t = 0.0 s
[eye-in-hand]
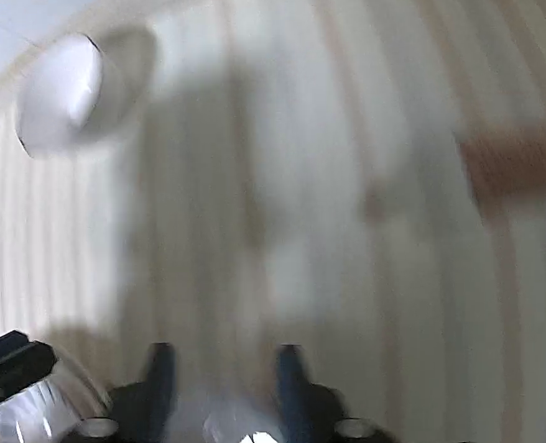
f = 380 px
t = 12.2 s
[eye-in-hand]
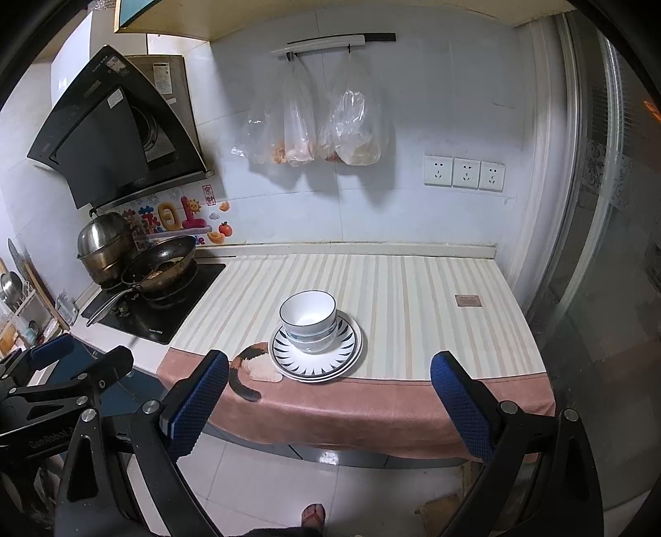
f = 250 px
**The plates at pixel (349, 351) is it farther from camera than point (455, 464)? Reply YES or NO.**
NO

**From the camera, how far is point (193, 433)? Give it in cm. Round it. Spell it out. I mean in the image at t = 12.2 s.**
seven centimetres

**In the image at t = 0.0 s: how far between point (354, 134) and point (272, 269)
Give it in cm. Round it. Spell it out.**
ten centimetres

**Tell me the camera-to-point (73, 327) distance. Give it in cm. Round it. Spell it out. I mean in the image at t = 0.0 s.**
thirty-one centimetres

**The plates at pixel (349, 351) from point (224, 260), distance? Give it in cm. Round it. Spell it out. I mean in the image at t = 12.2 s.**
sixty-seven centimetres

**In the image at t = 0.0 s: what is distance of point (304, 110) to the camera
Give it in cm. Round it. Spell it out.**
twenty-six centimetres

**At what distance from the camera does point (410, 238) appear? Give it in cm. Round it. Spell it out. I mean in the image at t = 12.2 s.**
eighty-one centimetres

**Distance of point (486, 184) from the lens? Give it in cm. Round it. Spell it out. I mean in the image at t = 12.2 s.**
sixty-three centimetres

